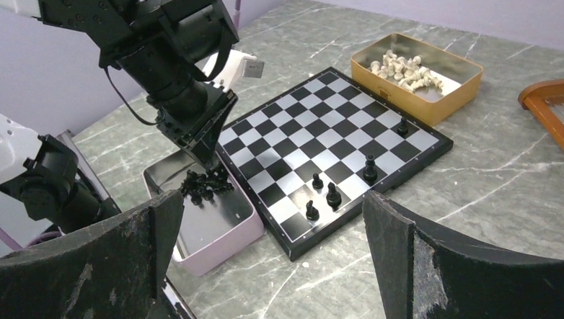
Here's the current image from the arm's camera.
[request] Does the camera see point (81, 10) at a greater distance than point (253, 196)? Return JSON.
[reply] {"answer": false}
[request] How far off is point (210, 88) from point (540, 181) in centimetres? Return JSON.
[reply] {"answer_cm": 43.0}
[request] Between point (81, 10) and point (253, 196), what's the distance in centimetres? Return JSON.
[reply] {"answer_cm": 28.9}
